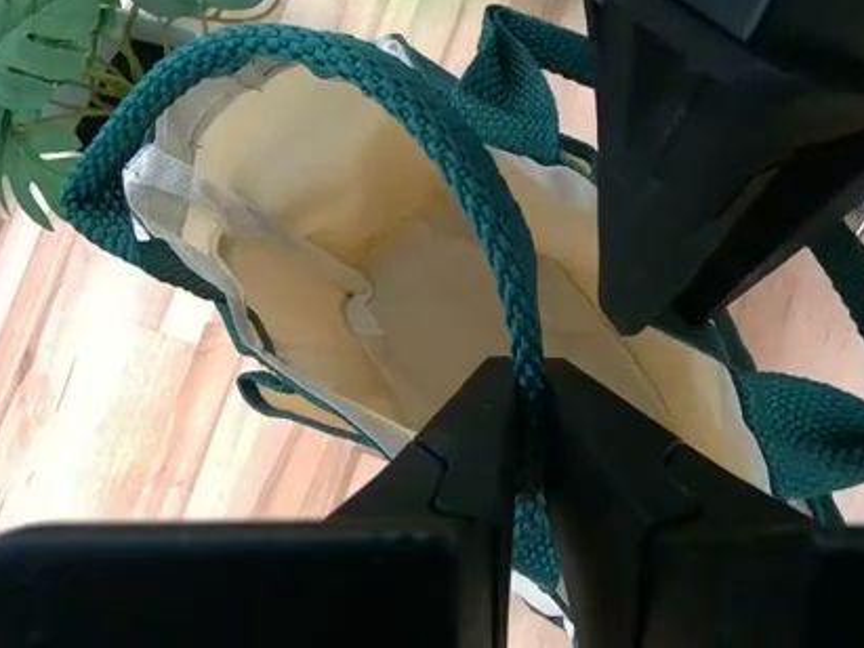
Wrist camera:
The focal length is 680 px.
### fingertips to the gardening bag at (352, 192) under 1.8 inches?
no

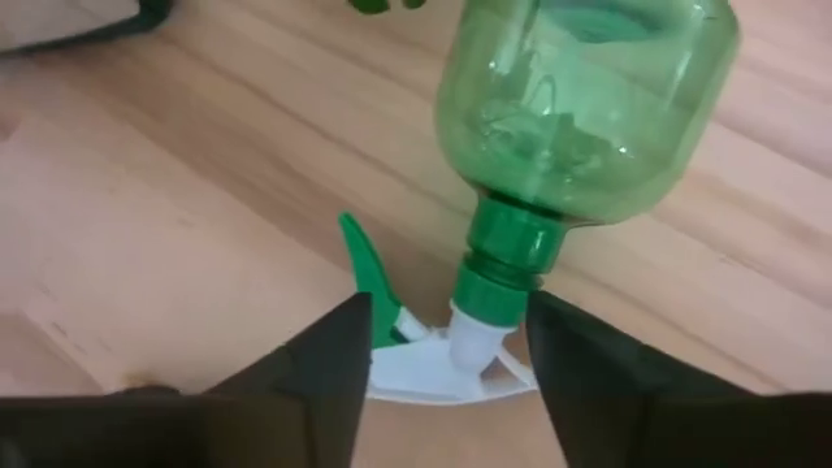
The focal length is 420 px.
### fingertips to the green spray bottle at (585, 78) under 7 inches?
yes

